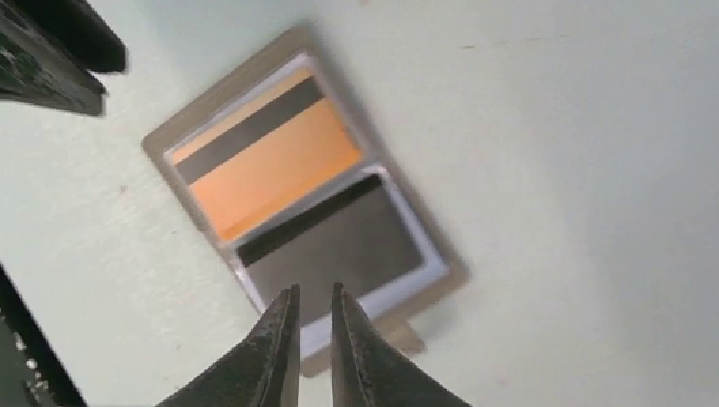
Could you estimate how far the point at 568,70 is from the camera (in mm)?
303

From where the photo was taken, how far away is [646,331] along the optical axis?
31.9 centimetres

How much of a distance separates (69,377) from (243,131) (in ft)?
0.593

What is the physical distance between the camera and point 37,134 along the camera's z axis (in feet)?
1.018

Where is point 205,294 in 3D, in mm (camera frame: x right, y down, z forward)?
(-86, 51, 320)

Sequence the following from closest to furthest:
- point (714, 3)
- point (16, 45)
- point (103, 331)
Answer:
1. point (16, 45)
2. point (714, 3)
3. point (103, 331)

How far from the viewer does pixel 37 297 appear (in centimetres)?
32.2

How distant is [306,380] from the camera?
1.068ft

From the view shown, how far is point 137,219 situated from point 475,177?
0.183 meters

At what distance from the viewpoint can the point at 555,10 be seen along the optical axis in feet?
0.983

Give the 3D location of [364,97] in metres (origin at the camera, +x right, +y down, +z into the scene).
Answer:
(0.002, -0.054, 0.306)

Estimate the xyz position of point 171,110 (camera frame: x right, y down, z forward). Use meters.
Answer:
(-0.099, -0.049, 0.306)

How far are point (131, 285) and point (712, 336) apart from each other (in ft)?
1.041

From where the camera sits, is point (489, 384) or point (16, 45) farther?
point (489, 384)

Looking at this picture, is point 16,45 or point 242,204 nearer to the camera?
point 16,45

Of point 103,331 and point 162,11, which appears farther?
point 103,331

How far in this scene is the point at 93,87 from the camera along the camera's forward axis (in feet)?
0.598

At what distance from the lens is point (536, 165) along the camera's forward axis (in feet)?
1.014

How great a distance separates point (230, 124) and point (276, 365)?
22.3 centimetres

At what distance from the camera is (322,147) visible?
0.299m

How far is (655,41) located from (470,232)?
0.129m

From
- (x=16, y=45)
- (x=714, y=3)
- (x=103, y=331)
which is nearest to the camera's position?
(x=16, y=45)

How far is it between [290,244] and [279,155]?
0.152 ft
